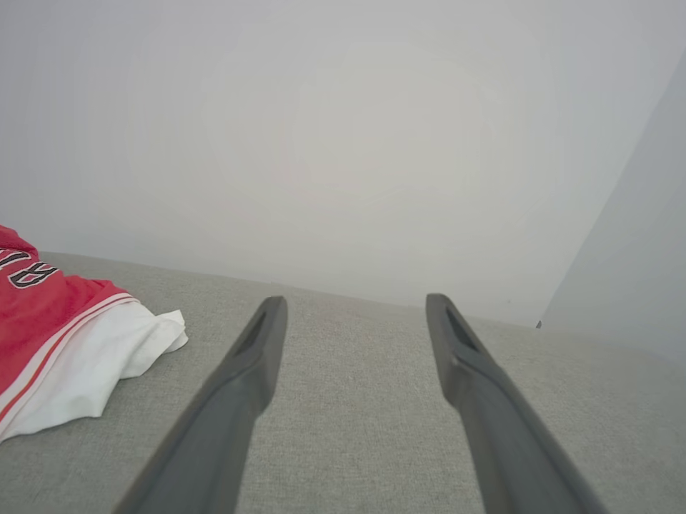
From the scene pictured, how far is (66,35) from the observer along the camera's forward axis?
47.7 cm

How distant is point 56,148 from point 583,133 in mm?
854

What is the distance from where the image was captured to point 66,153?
0.533 m

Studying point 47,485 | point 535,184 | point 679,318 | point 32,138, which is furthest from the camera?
point 679,318

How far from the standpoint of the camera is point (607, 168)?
2.058 ft

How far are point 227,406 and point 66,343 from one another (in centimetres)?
26.9

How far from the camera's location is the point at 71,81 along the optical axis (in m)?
0.499

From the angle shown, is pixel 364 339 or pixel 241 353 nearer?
pixel 241 353

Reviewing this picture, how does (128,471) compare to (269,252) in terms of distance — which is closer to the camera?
(128,471)

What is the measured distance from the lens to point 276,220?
607 mm

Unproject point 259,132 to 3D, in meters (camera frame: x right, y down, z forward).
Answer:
(-0.128, -0.191, 0.551)

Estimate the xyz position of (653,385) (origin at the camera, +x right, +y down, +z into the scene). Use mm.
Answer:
(421, 175, 431)

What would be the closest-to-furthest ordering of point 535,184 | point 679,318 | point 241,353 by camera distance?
1. point 241,353
2. point 535,184
3. point 679,318

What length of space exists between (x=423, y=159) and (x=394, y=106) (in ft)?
0.322

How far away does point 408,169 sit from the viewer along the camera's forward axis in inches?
23.51

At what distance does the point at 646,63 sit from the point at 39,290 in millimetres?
889

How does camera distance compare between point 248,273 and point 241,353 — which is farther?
point 248,273

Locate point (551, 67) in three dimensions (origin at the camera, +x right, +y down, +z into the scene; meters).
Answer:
(0.337, -0.309, 0.551)

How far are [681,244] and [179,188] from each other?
1031mm

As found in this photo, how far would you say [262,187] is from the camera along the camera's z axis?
1.912 ft

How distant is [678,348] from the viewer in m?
0.874

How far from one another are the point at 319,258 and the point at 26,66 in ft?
1.629

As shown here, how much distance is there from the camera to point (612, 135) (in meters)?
0.603
